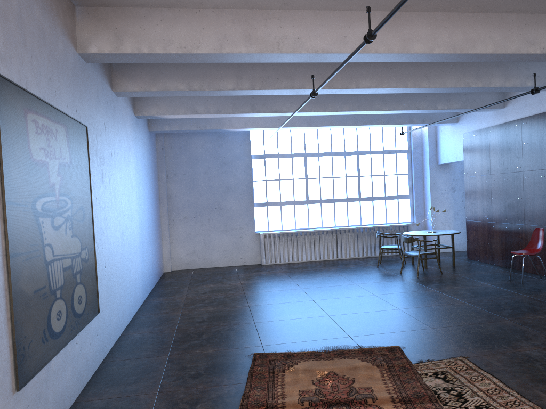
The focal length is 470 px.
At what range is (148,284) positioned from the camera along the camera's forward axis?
30.9 feet

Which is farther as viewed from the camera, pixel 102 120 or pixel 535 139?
pixel 535 139

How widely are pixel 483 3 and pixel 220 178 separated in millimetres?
8392

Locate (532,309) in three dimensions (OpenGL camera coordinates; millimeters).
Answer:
(3440, -1357, -6785)

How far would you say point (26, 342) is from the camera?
3.33 m

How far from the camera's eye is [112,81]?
6.93 metres

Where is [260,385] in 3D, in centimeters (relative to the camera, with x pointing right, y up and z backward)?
(-31, -160, -444)

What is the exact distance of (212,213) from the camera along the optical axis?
500 inches

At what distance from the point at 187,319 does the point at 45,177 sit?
384 centimetres

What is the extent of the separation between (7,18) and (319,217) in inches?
411

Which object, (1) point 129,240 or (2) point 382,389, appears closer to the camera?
(2) point 382,389

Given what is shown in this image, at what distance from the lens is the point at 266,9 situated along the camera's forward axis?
546 centimetres

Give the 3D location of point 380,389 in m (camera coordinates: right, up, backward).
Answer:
(0.78, -1.55, -4.20)

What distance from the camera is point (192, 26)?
533 centimetres

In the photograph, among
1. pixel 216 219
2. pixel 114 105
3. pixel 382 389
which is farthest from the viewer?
pixel 216 219

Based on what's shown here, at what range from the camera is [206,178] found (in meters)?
12.6

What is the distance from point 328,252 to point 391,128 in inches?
158

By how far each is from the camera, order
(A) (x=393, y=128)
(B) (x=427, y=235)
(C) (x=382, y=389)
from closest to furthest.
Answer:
(C) (x=382, y=389) < (B) (x=427, y=235) < (A) (x=393, y=128)

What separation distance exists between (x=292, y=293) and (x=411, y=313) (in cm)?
258

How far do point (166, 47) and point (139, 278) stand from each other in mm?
4494

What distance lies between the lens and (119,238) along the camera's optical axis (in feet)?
22.4

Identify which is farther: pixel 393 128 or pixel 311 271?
pixel 393 128

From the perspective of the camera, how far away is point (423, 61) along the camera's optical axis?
20.2ft
